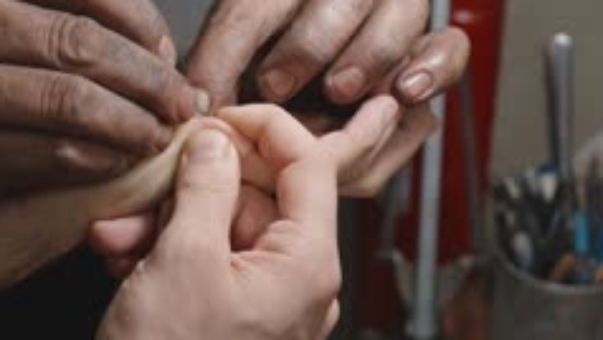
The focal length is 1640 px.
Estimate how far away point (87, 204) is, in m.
0.943
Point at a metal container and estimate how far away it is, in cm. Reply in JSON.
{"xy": [553, 336], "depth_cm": 117.1}
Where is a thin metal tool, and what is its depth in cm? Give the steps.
Pixel: (561, 135)
Endpoints: (561, 34), (563, 249)
Apparent span = sqrt((563 - 561)^2 + (249 - 34)^2) = 215 px
Real span: about 14.8 cm
Depth = focal length * real span / apparent span = 1640 * 14.8 / 215 = 112.9 cm
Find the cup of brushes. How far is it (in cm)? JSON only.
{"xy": [563, 260], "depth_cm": 116.1}
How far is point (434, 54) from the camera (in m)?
1.015
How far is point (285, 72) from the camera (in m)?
0.984
